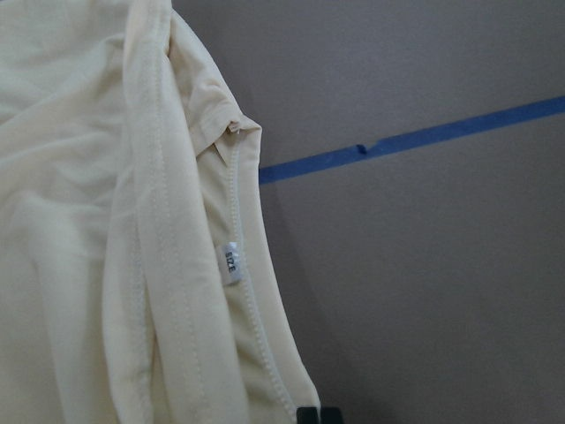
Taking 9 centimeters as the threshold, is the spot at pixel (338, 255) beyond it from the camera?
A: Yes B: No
A

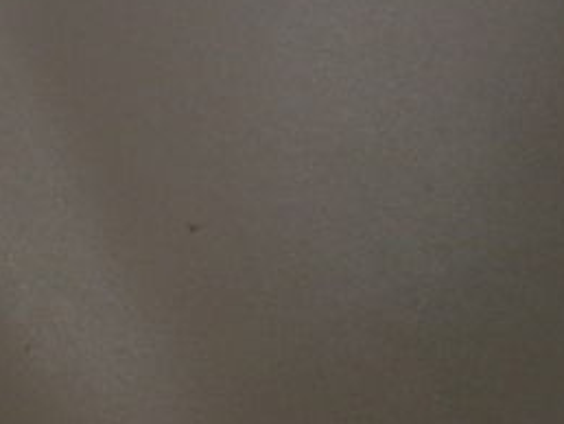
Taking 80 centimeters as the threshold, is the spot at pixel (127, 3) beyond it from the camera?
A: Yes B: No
B

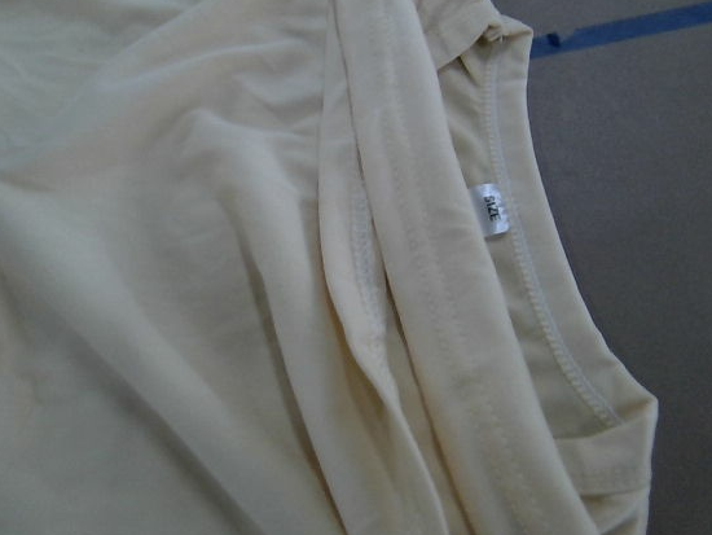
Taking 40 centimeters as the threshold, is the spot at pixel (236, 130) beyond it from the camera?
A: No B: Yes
A

